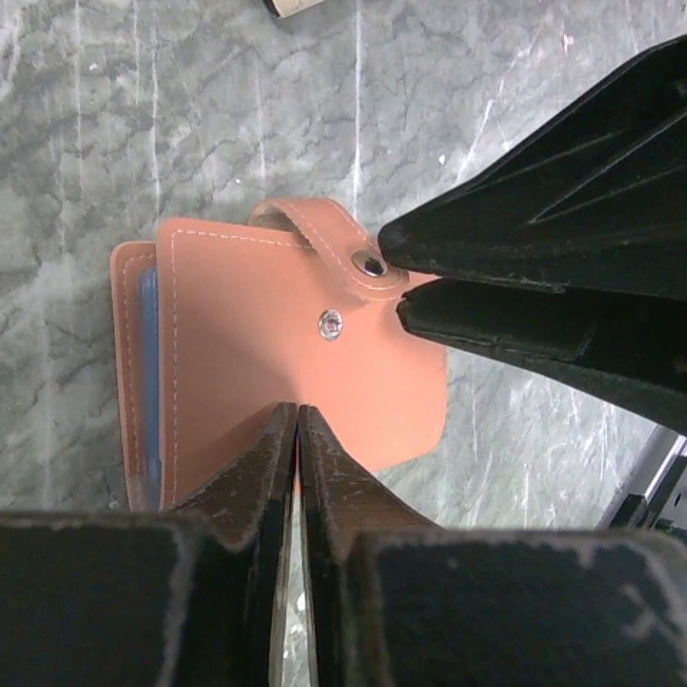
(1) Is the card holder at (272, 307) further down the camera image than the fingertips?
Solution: no
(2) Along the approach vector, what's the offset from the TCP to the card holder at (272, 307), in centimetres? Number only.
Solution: 1.9
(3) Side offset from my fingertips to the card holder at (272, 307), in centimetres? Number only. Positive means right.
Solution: -0.9
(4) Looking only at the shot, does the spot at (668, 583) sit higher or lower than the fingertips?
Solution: lower
